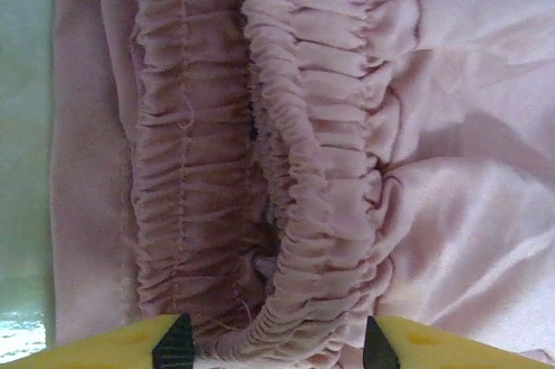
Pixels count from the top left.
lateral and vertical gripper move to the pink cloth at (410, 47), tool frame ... Right by 0.039 metres and up by 0.041 metres.
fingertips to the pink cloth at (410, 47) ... 0.085 metres.
